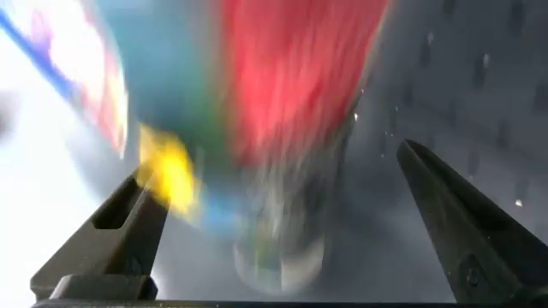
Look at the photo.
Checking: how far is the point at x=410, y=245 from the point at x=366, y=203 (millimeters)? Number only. 40
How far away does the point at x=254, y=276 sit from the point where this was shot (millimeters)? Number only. 191
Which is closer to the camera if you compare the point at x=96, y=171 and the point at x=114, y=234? point at x=114, y=234
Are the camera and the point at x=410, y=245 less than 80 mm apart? no
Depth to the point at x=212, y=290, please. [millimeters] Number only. 187
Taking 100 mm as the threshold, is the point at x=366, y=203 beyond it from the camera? yes
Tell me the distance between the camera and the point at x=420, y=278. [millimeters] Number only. 182
